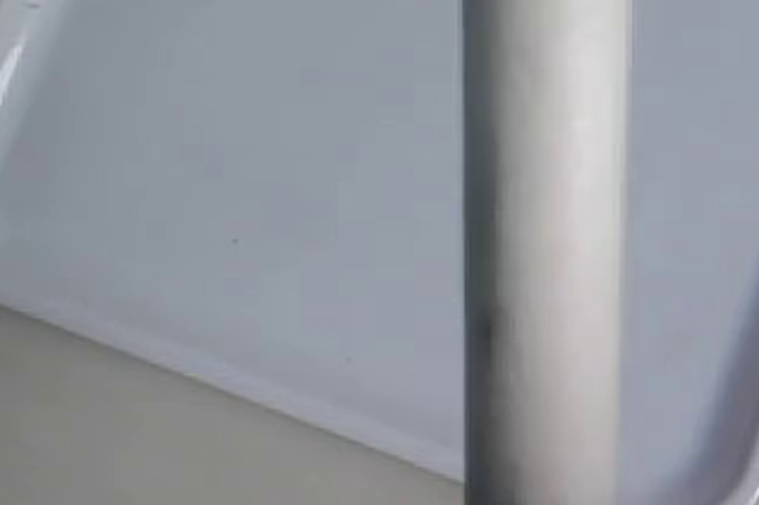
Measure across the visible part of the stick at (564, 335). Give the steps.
Physical span: about 1.3 cm
Opposite edges: (468, 335), (618, 335)
Span in pixels = 618 - 468 = 150 px
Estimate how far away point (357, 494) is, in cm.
33.1
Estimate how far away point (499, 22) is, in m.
0.092
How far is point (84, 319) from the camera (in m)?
0.342
